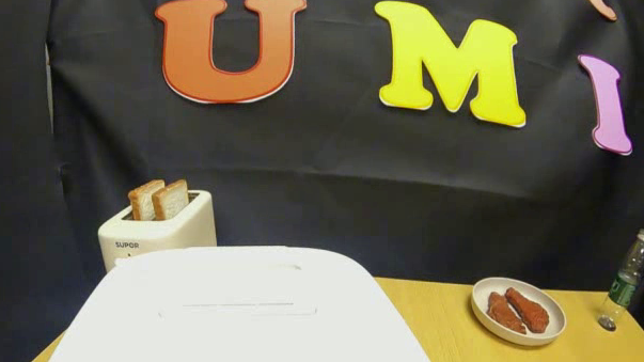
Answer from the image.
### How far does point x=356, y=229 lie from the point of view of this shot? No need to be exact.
27 inches

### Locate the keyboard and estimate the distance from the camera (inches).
keyboard not visible

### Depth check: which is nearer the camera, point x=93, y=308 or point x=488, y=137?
point x=93, y=308

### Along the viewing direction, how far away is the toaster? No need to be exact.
16 inches

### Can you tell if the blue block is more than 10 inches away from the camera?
can't see any blue block

